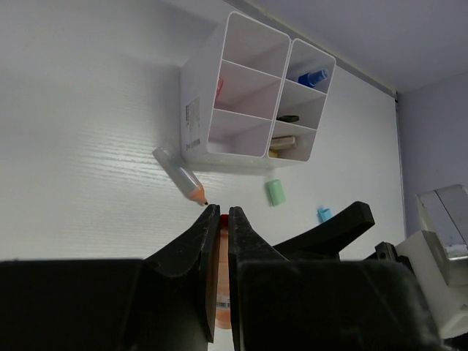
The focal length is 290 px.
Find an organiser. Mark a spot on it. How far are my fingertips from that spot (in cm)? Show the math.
Where the fingertips would meet: pixel (224, 210), depth ~ 14.9 cm
Organiser: pixel (229, 128), depth ~ 40.0 cm
Forward = object depth - fingertip depth = 40.0 - 14.9 = 25.1 cm
Right of the fingertips ~ -0.3 cm
Down from the fingertips ~ -8.8 cm
Straight-line distance = sqrt(forward**2 + right**2 + down**2) = sqrt(25.1**2 + (-0.3)**2 + (-8.8)**2) = 26.6 cm
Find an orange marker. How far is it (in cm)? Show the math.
Position in the image: (184, 178)
Opposite edges: (174, 182), (189, 170)
Apparent size = sqrt((189 - 174)**2 + (182 - 170)**2) = 19 px
Physical size ~ 2.5 cm
Distance from the camera = focal length * physical size / apparent size = 290 * 2.5 / 19 = 38.2 cm
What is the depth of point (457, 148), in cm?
73.7
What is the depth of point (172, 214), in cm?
37.9
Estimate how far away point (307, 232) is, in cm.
22.7
